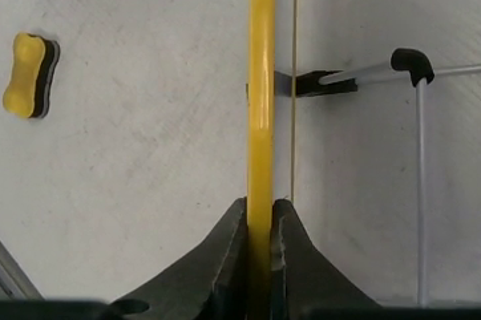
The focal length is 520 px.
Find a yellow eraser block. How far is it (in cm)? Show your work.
Pixel: (36, 55)
Edge pixels: (22, 117), (39, 36)
Span in pixels = √((39 − 22)² + (117 − 36)²) = 83 px
True span ≈ 7.2 cm
Depth = focal length × true span / span in pixels = 520 × 7.2 / 83 = 45.1 cm
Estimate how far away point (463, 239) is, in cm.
32.5
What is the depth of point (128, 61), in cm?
42.7
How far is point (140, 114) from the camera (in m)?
0.425
